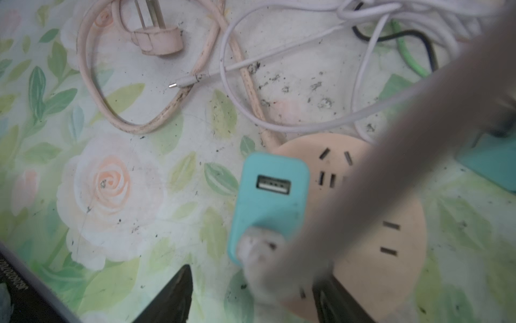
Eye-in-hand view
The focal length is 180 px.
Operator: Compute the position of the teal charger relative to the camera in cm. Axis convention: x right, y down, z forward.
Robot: (0.7, 1.2, 6.5)
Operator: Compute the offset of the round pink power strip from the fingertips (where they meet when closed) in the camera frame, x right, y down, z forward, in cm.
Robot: (8.4, -1.7, 0.1)
